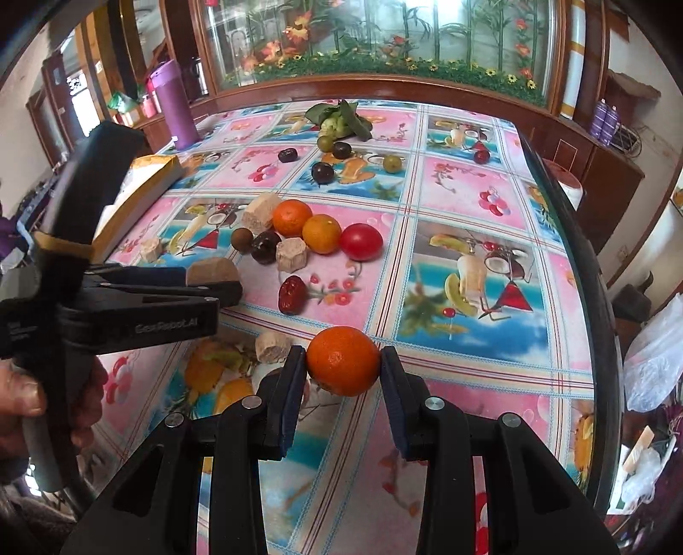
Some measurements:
the spot at pixel column 476, row 213 observed depth:
0.241m
the spot at pixel column 214, row 167 distance from lens:
0.359m
line length the spot at pixel column 476, row 213 to the spot at pixel column 214, row 167:
0.383m
viewer distance to the spot at pixel column 124, row 386:
0.151m
depth of the spot at pixel column 317, row 87:
1.003m
the spot at pixel column 296, row 500 camera depth:
0.109m
